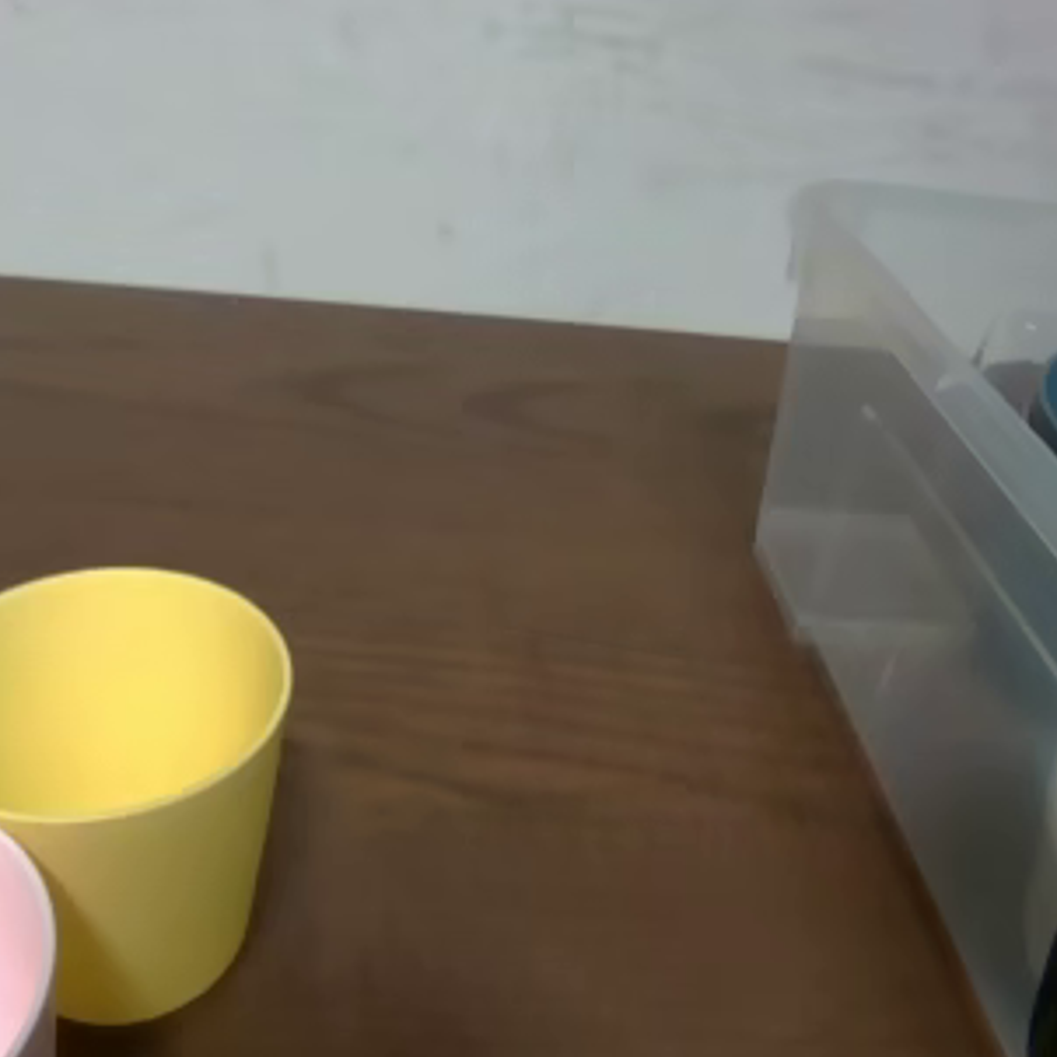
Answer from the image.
I'm about to grab the yellow cup at pixel (99, 687). How wide is it? I need it in centimeters.
6
Tell me how long the yellow cup at pixel (99, 687) is, end to end. I need it in centimeters.
9
Can you tell how far the yellow cup at pixel (99, 687) is from the camera? I need it in centimeters.
27
